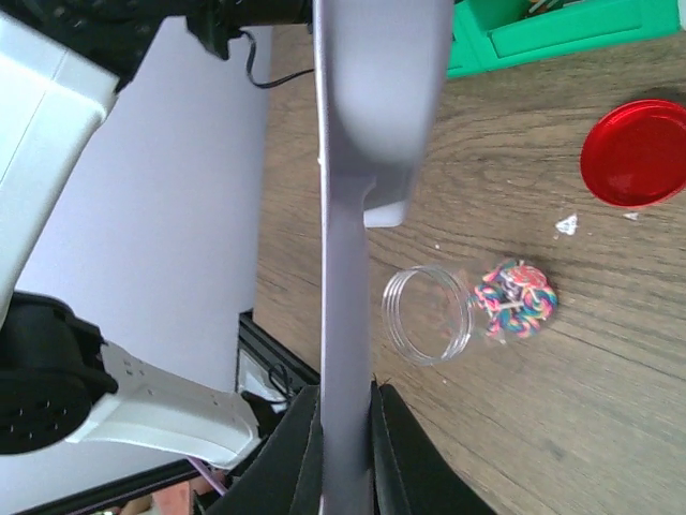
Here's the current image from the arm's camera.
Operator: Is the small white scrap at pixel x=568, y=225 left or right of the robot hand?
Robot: right
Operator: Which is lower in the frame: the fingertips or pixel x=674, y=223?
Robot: the fingertips
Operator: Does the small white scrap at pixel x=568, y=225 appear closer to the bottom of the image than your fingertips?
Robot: no
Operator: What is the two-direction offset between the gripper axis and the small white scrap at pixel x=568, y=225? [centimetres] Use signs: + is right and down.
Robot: [16.1, 3.5]
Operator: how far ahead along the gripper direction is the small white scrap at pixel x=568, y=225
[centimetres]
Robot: 21.3
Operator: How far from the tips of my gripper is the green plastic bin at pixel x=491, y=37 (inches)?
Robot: 11.6
